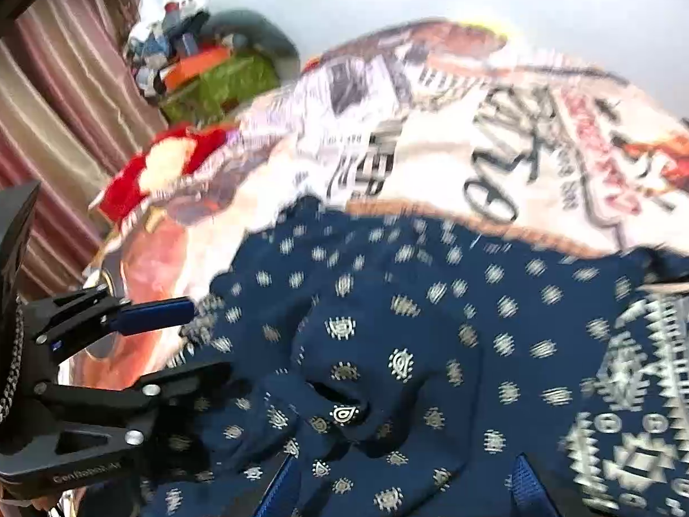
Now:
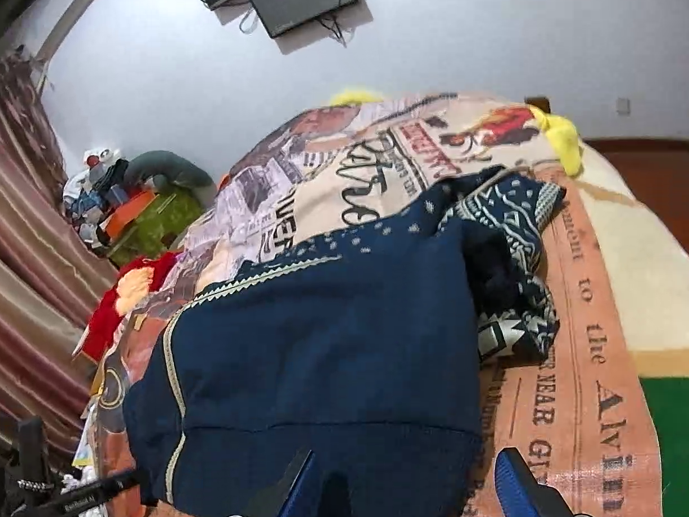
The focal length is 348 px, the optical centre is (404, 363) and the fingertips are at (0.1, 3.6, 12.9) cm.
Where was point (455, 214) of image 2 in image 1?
[644, 318]
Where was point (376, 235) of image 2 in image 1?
[532, 289]
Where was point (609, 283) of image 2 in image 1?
out of view
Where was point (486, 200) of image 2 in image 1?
out of view
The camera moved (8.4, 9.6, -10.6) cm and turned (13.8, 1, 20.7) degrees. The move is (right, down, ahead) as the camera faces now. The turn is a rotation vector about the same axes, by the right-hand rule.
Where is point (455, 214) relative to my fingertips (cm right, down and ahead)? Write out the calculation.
Match in image 1: (644, 318)
Lens distortion: too large to triangulate
Depth by eye ≈ 28.8 cm
Right of the camera ≈ 4.5 cm
Down from the camera ≈ -13.3 cm
Offset = (right, down, depth) - fingertips = (4.5, -13.3, 28.8) - (0.1, 3.6, 12.9) = (4.4, -16.9, 15.9) cm
If I closed now, would that point be between the fingertips? no
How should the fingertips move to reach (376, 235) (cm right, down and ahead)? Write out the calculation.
Match in image 1: (532, 289)
Lens distortion: small
With the camera's turn undone = (532, 289) rotated by (-13.8, -1, -20.7) degrees = (503, 335)
Parallax in x = 503 - 376 = 127 px
Pixels from centre = 503 - 404 = 99 px
Depth = (focal length · move right - pixels from centre · move ahead) / parallax = (348 · 8.4 - 99 · (-10.6)) / 127 = (2923.2 - (-1049.4)) / 127 = 3972.6 / 127 = 31.3 cm
Right of the camera ≈ -2.7 cm
Down from the camera ≈ -12.2 cm
Offset = (right, down, depth) - fingertips = (-2.7, -12.2, 31.3) - (0.1, 3.6, 12.9) = (-2.8, -15.8, 18.4) cm
If I closed now, would that point be between the fingertips? no
